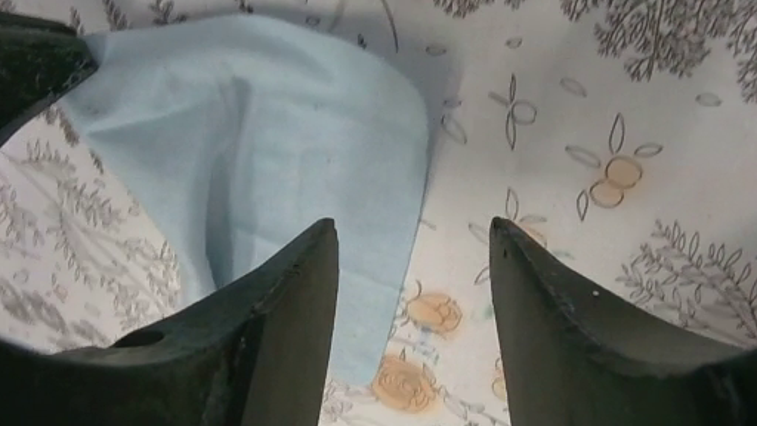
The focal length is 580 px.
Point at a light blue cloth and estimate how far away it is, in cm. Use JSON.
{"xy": [252, 127], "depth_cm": 18.7}
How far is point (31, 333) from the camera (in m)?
0.28
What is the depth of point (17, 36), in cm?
14.8
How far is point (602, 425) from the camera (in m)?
0.06
